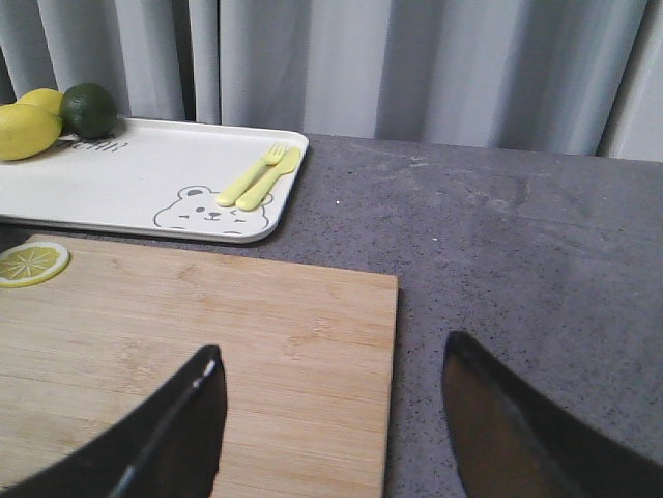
To measure how far the bear drawing @ (194, 212) is from the gripper, holding the tape's zero end at the bear drawing @ (194, 212), which way would the tape run as seen from the camera, left or right?
(A) left (B) right
Answer: (B)
From the camera's view, to sweep the bear drawing @ (194, 212) away from the gripper, do you sweep to the left?
(A) yes (B) no
Answer: (A)
